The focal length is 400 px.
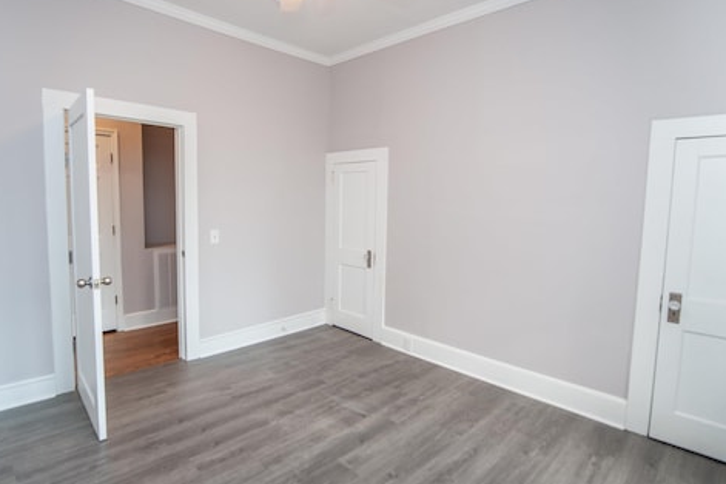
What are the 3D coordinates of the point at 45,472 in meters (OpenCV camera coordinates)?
(-1.72, 1.24, 2.06)

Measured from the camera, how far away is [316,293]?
15.2 ft

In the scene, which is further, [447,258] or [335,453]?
[447,258]

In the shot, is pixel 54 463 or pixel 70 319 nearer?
pixel 54 463

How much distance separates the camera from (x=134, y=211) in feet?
14.7

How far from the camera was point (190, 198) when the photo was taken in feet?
11.3

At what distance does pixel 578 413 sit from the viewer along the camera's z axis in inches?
117

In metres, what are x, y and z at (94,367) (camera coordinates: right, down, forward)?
(-1.62, 0.75, 2.30)

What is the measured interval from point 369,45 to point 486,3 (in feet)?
4.07

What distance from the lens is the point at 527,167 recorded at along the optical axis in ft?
10.2

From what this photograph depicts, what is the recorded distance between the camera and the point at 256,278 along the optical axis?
4044 mm

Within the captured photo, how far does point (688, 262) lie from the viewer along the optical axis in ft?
8.38

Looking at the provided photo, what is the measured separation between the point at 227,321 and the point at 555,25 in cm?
370

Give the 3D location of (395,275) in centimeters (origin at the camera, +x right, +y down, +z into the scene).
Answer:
(31, 33, 404)

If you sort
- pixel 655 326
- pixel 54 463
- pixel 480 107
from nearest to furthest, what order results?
pixel 54 463 → pixel 655 326 → pixel 480 107

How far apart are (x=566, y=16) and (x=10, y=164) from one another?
397 cm

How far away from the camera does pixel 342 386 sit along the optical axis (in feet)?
10.5

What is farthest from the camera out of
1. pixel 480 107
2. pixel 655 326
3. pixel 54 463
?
pixel 480 107

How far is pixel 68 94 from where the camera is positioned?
8.77 ft

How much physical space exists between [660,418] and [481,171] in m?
2.04

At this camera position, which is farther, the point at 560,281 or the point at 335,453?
the point at 560,281

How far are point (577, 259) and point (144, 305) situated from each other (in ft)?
14.7

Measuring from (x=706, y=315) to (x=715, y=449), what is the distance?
784 millimetres
